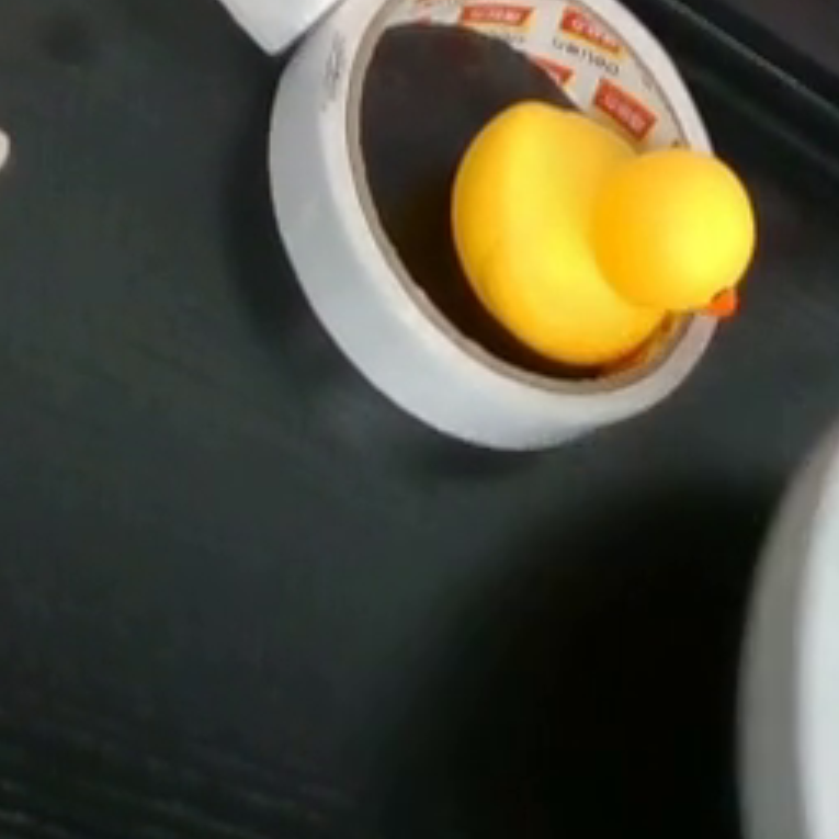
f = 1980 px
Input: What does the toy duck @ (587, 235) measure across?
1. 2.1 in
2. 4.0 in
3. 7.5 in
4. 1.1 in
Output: 1
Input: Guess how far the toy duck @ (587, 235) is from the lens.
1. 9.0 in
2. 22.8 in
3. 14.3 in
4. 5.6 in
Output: 3
